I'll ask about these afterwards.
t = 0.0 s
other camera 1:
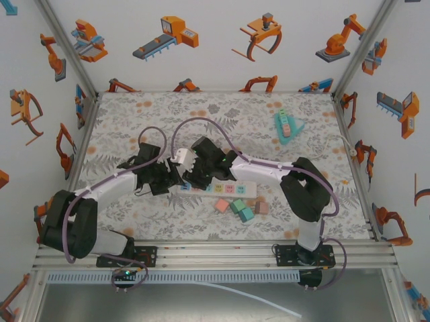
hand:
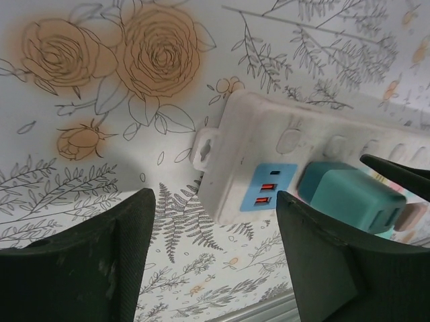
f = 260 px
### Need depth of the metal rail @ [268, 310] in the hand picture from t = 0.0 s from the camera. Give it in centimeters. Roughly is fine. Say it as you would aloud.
thirty-four centimetres

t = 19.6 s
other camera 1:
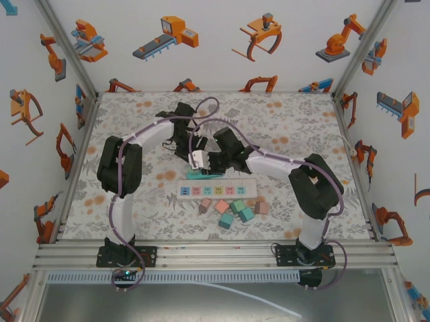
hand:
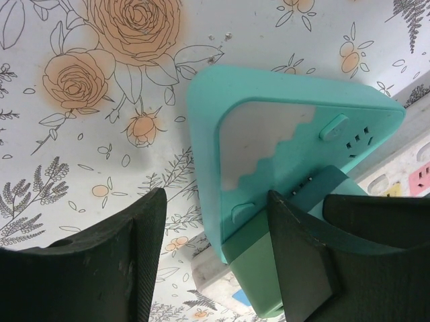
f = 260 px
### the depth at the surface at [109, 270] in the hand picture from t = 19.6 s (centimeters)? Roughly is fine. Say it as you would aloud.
seven centimetres

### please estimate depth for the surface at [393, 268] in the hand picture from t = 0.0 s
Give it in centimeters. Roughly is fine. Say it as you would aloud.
five centimetres

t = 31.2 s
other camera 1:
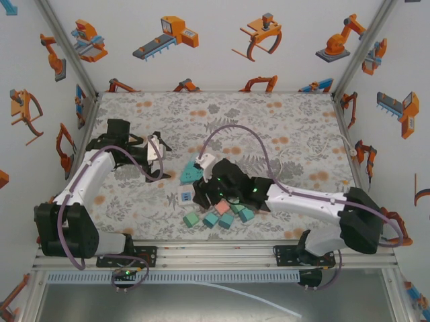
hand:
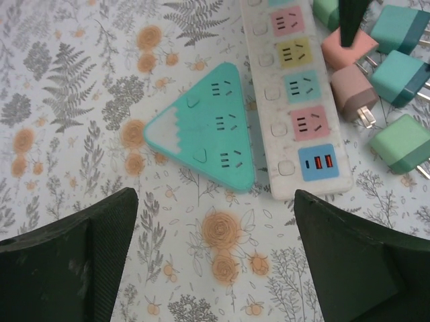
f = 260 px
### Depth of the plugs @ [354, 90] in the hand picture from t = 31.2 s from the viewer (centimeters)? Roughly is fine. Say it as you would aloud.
twenty-five centimetres

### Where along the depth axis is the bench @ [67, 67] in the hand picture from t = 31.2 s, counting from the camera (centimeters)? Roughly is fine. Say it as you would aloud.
forty-one centimetres

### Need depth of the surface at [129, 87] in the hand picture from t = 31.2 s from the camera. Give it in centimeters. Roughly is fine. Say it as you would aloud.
thirty-eight centimetres

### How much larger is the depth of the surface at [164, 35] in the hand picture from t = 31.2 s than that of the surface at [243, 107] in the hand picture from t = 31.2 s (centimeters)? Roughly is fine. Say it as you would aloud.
nine centimetres

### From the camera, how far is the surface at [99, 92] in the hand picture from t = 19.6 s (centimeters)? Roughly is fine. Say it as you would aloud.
thirteen centimetres

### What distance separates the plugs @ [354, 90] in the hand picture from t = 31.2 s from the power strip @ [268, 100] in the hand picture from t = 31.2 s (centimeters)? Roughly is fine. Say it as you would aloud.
eight centimetres

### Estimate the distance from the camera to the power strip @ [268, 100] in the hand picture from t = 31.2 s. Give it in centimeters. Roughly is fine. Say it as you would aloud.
twenty-nine centimetres

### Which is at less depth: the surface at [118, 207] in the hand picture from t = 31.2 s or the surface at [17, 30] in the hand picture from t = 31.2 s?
the surface at [118, 207] in the hand picture from t = 31.2 s

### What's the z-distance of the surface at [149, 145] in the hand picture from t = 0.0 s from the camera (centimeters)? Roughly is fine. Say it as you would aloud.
fourteen centimetres

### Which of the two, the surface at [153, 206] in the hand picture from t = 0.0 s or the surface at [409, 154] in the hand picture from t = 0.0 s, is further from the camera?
the surface at [409, 154] in the hand picture from t = 0.0 s

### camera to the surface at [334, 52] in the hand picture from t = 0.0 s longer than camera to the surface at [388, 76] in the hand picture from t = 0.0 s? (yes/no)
no

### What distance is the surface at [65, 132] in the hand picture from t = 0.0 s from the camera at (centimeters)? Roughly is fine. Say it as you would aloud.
twelve centimetres

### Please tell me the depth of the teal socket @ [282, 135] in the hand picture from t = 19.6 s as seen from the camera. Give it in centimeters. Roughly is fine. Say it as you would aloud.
twelve centimetres

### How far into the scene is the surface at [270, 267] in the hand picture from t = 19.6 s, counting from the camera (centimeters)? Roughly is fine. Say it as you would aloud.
fourteen centimetres

